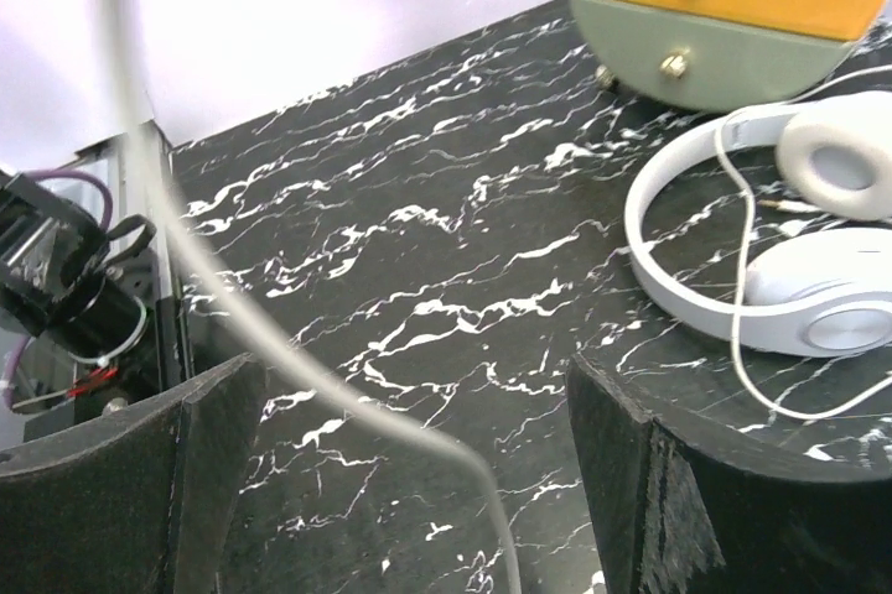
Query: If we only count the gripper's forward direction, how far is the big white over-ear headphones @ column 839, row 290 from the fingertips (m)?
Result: 0.098 m
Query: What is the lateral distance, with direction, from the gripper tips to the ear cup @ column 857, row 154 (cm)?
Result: Right: 27.9 cm
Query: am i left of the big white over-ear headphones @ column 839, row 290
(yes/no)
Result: Yes
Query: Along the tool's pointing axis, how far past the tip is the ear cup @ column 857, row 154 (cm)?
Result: 20.6 cm
